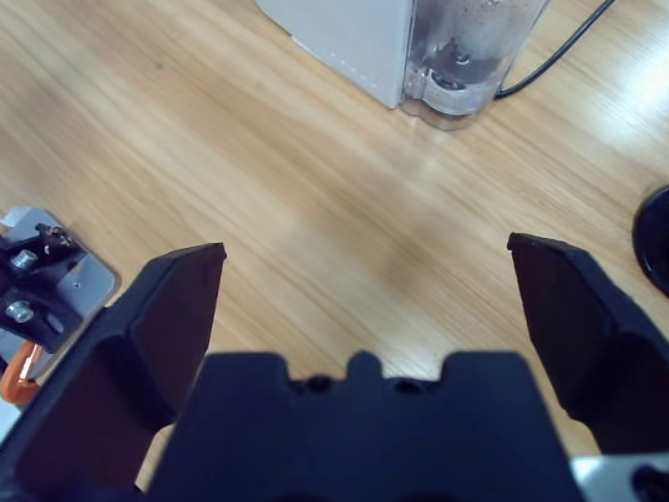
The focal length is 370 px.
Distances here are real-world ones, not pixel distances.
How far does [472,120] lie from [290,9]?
18.4cm

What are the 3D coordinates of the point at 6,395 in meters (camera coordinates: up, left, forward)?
(-0.114, 0.258, 0.300)

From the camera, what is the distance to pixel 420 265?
12.30 inches

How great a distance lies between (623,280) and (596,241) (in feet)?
0.131

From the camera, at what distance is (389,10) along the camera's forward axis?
0.804 ft

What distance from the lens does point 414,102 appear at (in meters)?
0.325

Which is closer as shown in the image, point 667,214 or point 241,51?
point 667,214

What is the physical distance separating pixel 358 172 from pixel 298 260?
0.316 ft

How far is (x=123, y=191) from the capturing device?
351 mm

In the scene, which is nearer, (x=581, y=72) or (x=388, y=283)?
(x=388, y=283)

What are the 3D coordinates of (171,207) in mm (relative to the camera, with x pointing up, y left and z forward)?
(39, 145, 344)

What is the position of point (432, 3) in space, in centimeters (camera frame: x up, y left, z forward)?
(15.0, -6.0, 22.5)

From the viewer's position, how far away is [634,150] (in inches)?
12.46

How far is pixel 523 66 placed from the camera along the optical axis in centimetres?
34.3

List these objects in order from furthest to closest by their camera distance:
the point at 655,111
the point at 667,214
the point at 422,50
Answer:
the point at 655,111, the point at 667,214, the point at 422,50

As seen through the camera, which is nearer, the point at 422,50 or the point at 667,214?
the point at 422,50

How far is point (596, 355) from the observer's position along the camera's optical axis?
7.2cm

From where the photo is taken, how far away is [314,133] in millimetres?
348

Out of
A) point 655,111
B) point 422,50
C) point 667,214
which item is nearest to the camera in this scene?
point 422,50

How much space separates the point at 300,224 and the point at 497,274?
0.175m

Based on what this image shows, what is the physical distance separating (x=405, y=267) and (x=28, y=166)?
363mm

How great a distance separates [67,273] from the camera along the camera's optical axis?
0.331 metres

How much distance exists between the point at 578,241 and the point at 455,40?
0.195 meters
